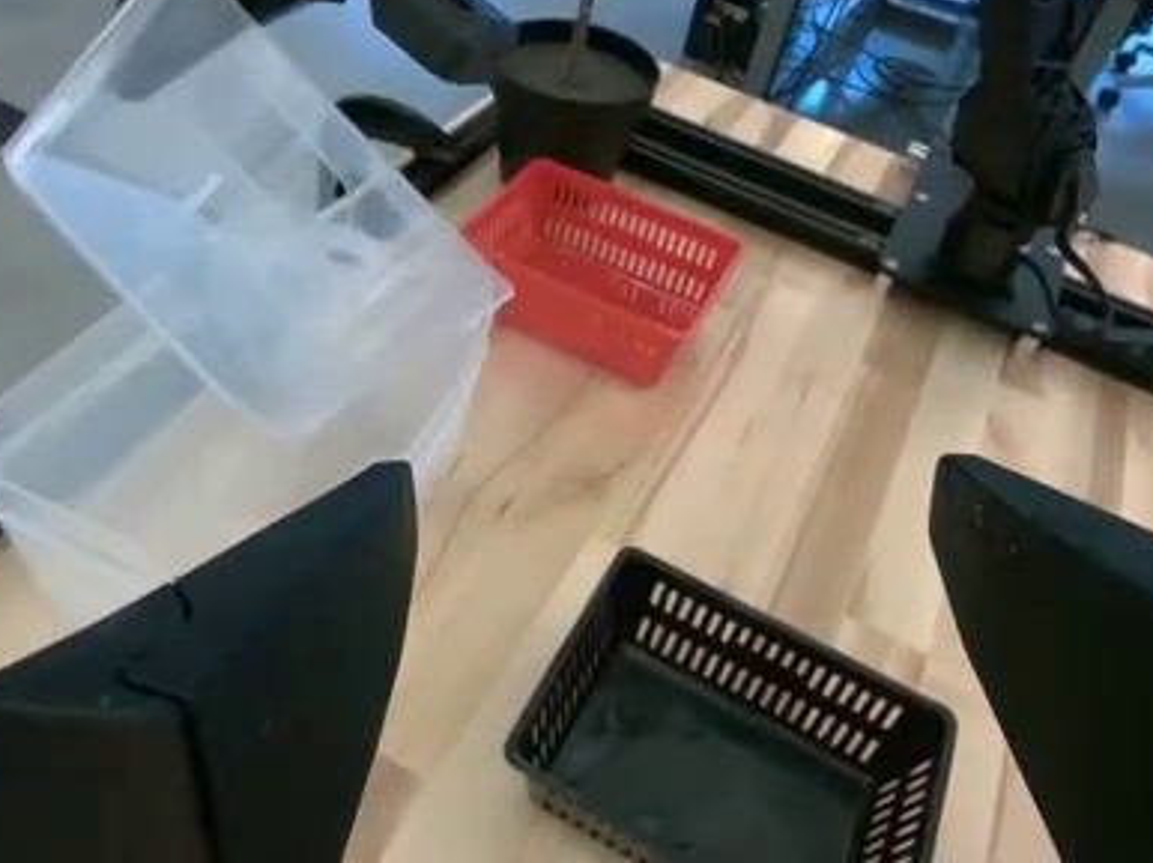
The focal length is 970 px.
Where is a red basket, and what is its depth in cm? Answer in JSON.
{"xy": [619, 267], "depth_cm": 65.7}
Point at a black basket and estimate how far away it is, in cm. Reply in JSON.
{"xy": [712, 742], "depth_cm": 42.6}
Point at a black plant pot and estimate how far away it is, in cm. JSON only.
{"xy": [566, 114], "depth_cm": 63.4}
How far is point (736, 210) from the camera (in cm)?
74.2
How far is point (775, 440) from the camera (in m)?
0.574
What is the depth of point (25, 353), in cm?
161.9
